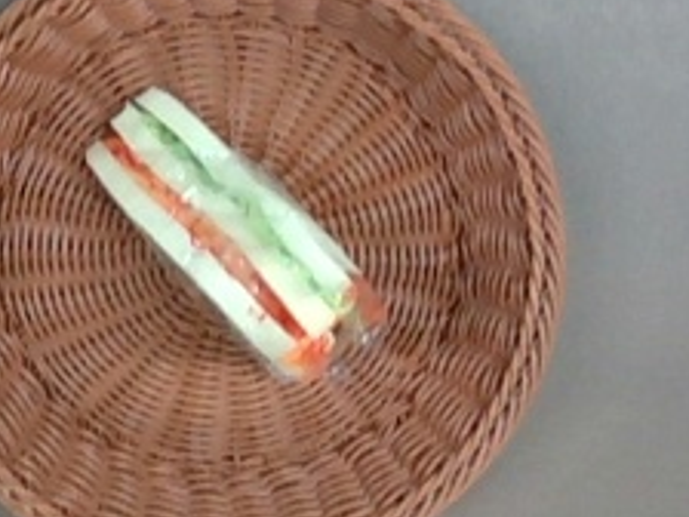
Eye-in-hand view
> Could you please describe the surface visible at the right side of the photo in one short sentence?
It is a plain, smooth-looking grey surface.
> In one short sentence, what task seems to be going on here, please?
It seems that a wrapped food item is being picked up from a woven container or has just been placed in it.
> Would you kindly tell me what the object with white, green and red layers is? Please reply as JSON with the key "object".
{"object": "sandwich"}
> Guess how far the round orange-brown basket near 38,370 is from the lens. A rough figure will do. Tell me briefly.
Its depth is about 0.57 m.
